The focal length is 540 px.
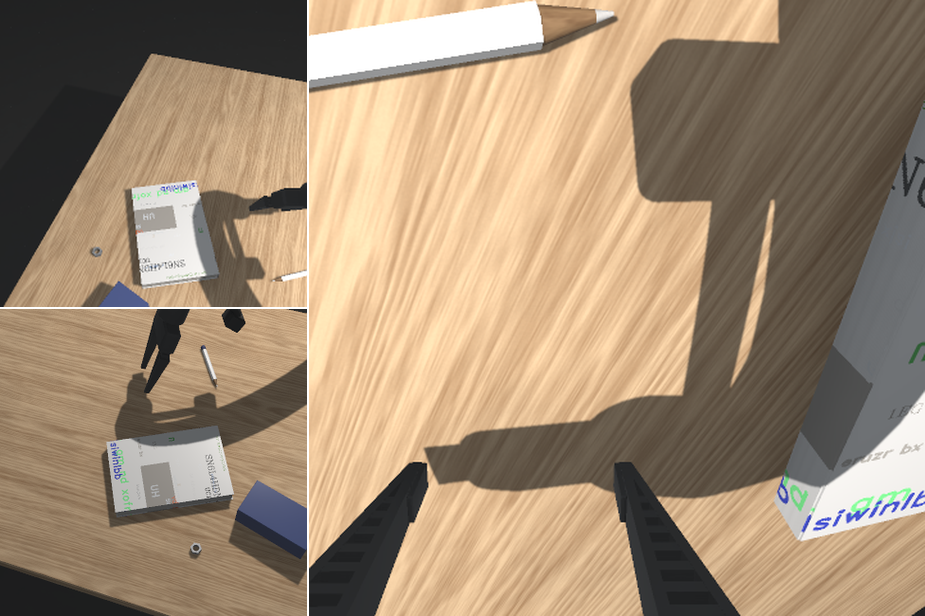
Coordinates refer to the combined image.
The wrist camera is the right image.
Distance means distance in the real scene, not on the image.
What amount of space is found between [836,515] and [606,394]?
13.4 centimetres

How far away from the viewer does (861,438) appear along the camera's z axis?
0.22 meters

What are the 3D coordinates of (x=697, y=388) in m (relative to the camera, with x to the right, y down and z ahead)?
(0.029, 0.030, 0.206)

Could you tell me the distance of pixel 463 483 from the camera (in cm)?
19.9

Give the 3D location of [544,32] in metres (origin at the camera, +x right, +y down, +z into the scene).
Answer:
(-0.015, -0.057, 0.109)

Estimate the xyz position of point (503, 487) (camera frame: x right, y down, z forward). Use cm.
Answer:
(-4.5, 7.1, 20.7)

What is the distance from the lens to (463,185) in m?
0.13

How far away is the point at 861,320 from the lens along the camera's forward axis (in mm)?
196

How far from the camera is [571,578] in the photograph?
0.875 feet

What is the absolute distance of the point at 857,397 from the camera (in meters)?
0.20

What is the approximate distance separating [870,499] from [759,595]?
0.13 m

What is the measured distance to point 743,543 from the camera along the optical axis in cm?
29.4

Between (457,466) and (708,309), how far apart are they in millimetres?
107

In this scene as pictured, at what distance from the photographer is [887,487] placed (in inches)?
9.82

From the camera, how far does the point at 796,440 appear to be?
0.811 ft
